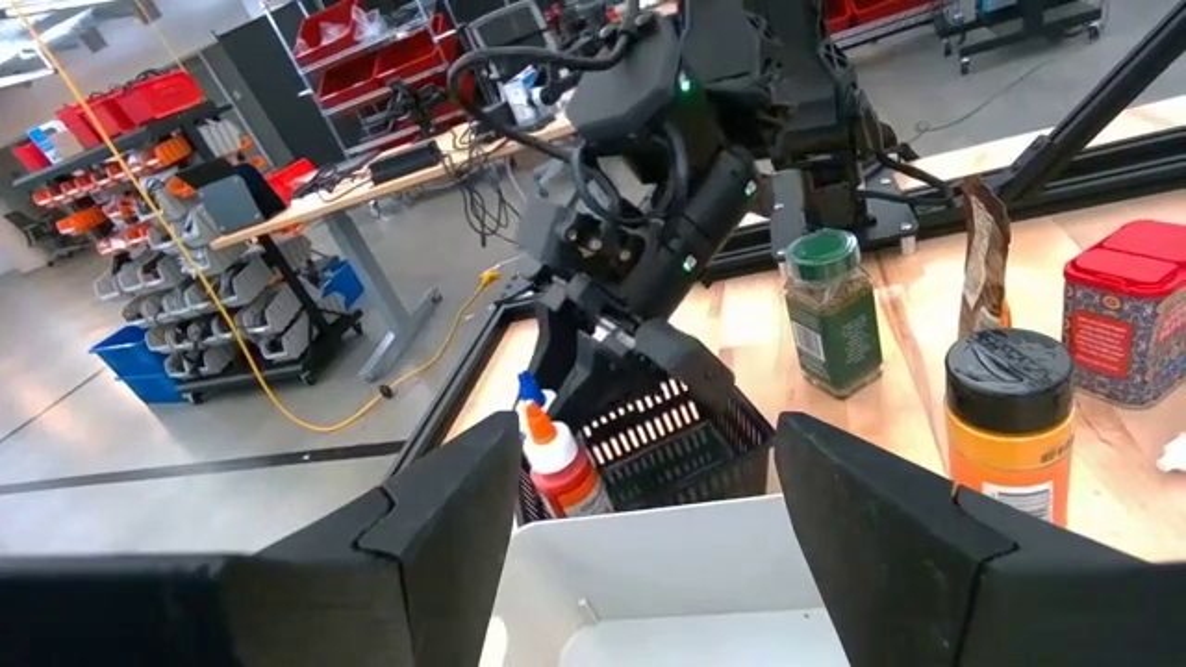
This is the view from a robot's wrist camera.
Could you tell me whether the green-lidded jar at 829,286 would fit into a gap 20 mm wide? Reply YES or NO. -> NO
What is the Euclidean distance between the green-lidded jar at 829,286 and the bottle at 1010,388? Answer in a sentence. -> I'd say 152 mm.
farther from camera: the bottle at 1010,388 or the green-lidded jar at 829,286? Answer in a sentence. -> The green-lidded jar, it's more distant.
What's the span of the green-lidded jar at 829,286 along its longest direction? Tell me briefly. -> Around 114 mm long.
